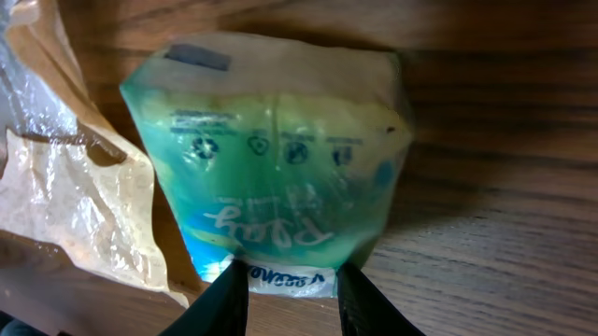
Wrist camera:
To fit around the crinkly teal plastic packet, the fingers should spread 2.3 in.
